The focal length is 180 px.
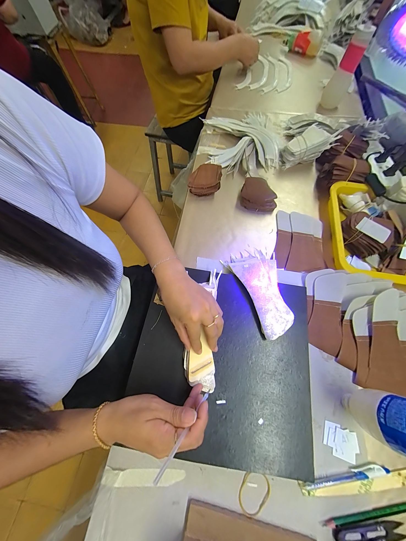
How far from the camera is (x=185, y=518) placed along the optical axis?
10.34 inches

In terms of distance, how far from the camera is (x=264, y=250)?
1.395 feet

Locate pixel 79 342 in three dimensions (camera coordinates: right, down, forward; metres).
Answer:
(-0.149, 0.087, 0.220)

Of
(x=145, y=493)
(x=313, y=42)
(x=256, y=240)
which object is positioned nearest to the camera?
(x=145, y=493)

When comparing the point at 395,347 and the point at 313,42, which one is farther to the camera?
the point at 313,42

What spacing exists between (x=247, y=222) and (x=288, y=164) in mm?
226

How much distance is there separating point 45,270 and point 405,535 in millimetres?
581

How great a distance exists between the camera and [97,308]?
0.234 metres

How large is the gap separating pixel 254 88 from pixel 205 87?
0.219 m

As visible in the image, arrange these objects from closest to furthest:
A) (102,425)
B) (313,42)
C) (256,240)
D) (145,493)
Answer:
(102,425) < (145,493) < (256,240) < (313,42)

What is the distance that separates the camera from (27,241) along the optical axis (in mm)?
155

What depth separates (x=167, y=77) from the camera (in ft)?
2.337

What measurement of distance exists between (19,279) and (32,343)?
0.064m

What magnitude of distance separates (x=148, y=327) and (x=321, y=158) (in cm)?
62.8

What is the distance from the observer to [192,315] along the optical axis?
0.852 feet

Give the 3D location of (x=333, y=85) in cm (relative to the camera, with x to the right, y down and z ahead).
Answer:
(46.6, -66.1, 65.4)

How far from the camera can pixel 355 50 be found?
0.523 meters

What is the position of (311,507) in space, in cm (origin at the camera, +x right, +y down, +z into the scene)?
(15.8, 34.6, 26.8)

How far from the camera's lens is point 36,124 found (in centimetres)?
16.8

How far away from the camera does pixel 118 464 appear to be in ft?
0.944

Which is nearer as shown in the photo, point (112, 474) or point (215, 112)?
point (112, 474)

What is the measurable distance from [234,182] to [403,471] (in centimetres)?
64.2

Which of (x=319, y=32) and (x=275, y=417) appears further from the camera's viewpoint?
(x=319, y=32)
